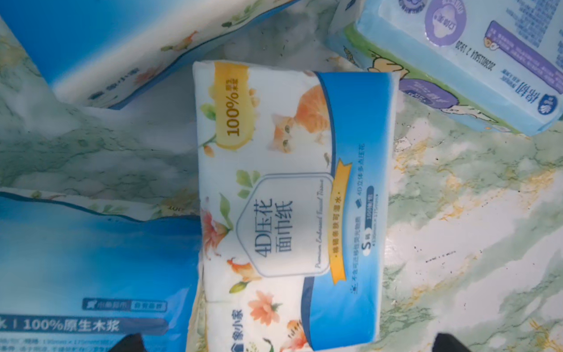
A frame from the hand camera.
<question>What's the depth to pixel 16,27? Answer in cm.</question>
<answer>10.2 centimeters.</answer>
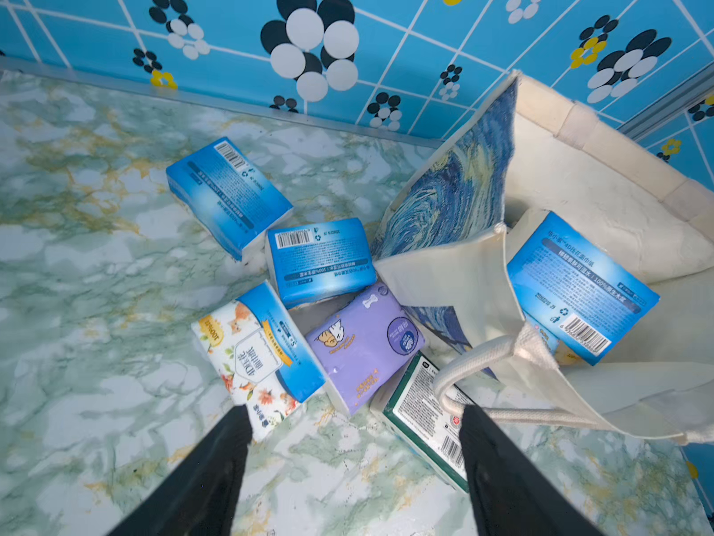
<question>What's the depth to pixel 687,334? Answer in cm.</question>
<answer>29.9 centimeters.</answer>
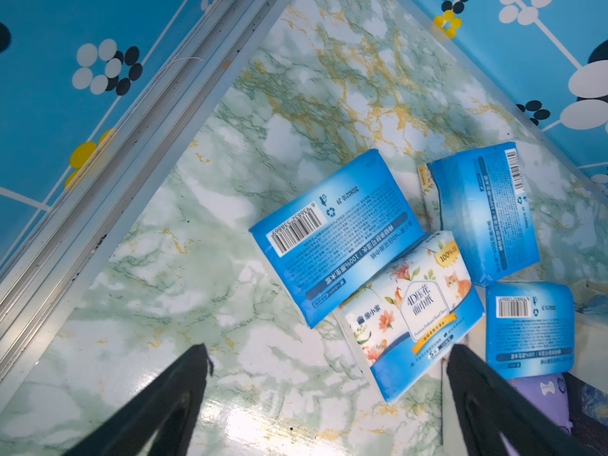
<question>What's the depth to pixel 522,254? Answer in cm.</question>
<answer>26.0 centimeters.</answer>
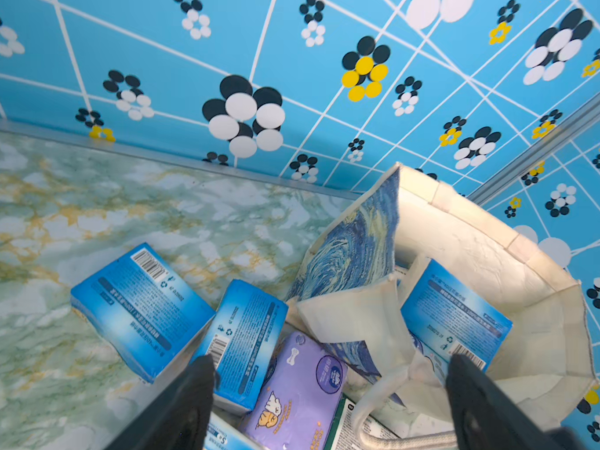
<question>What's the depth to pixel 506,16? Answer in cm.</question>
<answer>46.4 centimeters.</answer>
